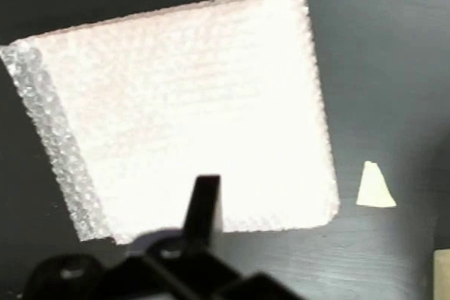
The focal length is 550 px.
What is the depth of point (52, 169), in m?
0.536
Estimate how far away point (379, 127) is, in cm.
52.5
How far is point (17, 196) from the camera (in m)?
0.550
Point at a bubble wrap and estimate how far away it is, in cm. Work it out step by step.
Position in the image: (172, 95)
Edges: (46, 150), (323, 102)
Size in pixels = sqrt((323 - 46)^2 + (150 - 102)^2) = 281 px
Real size ≈ 26.6 cm
Depth = focal length * real size / size in pixels = 550 * 26.6 / 281 = 52.1 cm
